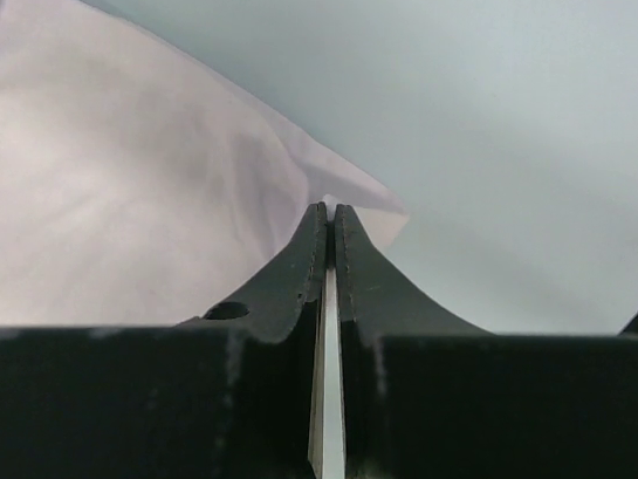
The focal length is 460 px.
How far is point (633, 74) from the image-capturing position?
18.7 cm

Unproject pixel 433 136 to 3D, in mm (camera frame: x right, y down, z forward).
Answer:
(51, -46, 201)

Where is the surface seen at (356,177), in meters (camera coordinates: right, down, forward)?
(0.017, -0.028, 0.209)

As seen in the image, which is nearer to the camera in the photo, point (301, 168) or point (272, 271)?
point (272, 271)

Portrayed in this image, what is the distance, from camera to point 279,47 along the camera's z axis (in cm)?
19.6

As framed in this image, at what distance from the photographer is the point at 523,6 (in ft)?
0.60

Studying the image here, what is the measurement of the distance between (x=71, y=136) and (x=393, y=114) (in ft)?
0.49

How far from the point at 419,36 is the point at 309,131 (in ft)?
0.20

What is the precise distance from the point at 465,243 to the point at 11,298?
231mm

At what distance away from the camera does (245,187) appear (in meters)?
0.21

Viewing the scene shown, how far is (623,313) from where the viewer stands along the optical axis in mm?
214

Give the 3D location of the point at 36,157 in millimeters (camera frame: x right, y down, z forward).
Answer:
(-134, -39, 217)

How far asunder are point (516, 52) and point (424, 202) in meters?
0.07

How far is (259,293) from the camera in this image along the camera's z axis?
84 millimetres

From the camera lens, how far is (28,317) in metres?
0.24

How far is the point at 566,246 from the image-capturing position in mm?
209

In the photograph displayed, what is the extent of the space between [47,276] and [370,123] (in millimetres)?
178

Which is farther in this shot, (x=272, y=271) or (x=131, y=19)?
(x=131, y=19)

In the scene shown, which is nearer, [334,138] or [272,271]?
[272,271]

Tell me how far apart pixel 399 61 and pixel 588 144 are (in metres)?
0.09

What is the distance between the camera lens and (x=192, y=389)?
0.120 feet
